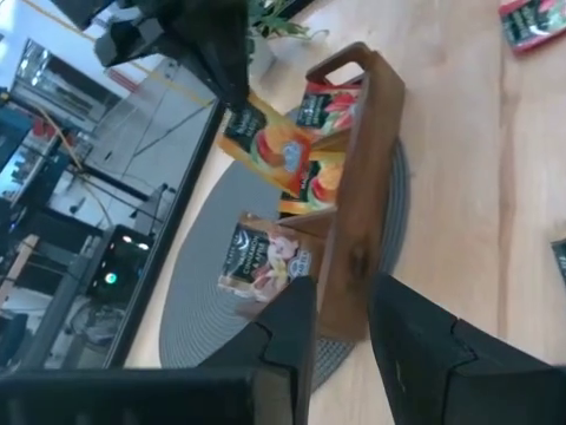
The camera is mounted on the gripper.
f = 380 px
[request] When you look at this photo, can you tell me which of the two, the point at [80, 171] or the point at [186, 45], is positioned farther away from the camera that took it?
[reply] point at [80, 171]
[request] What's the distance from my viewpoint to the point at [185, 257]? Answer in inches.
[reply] 21.2
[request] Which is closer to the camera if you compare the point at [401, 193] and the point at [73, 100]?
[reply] point at [401, 193]
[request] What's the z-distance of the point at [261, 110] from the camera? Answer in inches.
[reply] 11.4
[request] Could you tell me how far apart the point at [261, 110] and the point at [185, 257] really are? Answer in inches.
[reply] 12.2
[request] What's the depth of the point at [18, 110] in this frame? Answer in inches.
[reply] 96.7
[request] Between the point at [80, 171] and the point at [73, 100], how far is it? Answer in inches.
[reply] 45.0
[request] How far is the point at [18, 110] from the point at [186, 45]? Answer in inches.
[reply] 108.2
